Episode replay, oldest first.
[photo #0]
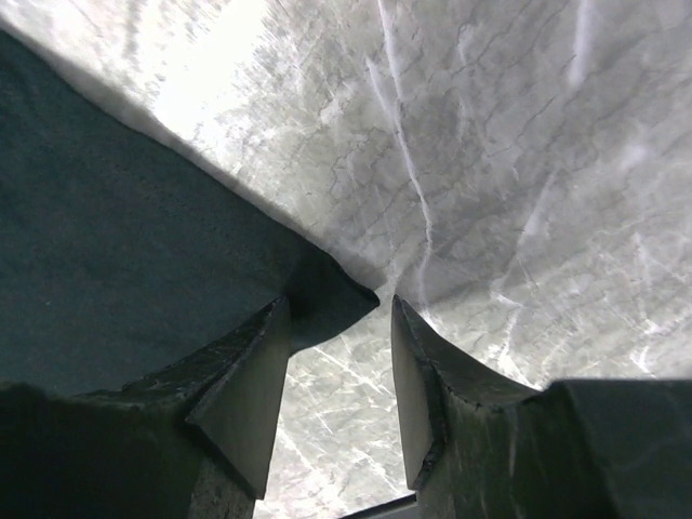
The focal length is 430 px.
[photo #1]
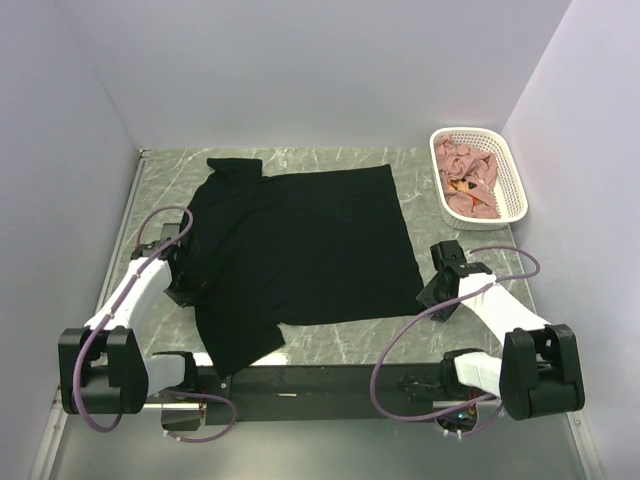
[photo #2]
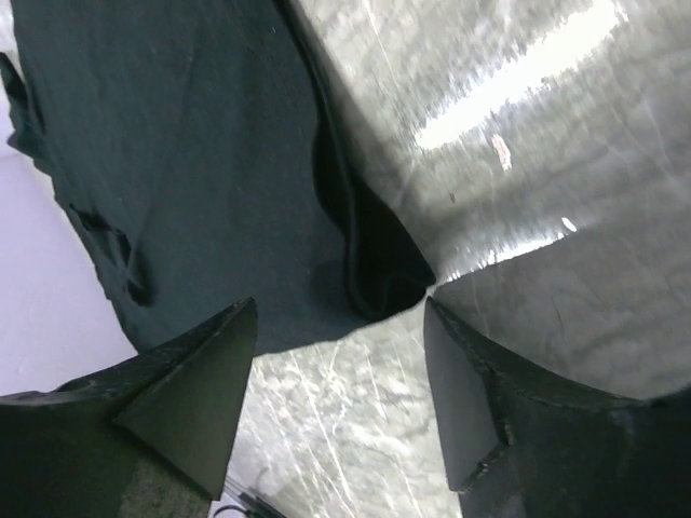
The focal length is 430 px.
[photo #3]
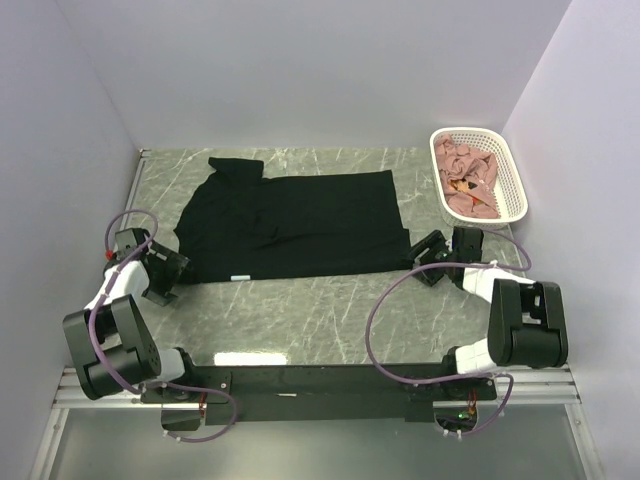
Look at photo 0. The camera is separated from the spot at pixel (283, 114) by 11.4 centimetres.
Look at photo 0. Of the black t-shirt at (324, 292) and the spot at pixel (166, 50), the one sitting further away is the black t-shirt at (324, 292).
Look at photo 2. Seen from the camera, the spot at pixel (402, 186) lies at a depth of 13.3 centimetres.
